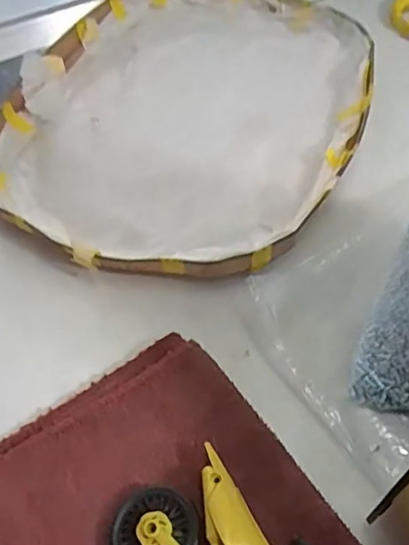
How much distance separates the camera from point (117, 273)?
0.32 meters

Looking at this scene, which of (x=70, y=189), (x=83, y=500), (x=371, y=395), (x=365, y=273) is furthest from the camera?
(x=70, y=189)

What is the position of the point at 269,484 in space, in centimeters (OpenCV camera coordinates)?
(2.9, 9.5, 24.7)

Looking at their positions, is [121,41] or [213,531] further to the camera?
[121,41]

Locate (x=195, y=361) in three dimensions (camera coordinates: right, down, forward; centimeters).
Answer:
(-0.5, 4.6, 28.3)

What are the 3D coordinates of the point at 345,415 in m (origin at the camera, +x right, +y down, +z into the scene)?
(0.071, 0.072, 0.277)

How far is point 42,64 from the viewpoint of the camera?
0.42 metres

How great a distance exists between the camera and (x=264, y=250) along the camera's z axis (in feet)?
1.00

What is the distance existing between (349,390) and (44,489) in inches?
6.09

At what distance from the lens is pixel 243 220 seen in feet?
1.12

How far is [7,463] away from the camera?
257mm

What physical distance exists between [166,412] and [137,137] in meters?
0.21

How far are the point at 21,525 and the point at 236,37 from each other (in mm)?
393

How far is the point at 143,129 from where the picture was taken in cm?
40.5

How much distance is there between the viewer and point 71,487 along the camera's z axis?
0.821ft

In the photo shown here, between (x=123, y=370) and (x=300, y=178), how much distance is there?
0.18m

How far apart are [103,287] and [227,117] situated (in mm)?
159

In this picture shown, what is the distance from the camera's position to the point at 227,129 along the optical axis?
1.297 ft

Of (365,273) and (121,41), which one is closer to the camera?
(365,273)

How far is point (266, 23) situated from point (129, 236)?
0.24m

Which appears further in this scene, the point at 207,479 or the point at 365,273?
the point at 365,273

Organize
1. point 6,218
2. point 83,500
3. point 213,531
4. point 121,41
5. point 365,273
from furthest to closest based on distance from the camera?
point 121,41
point 6,218
point 365,273
point 83,500
point 213,531

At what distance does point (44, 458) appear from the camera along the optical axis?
258 millimetres
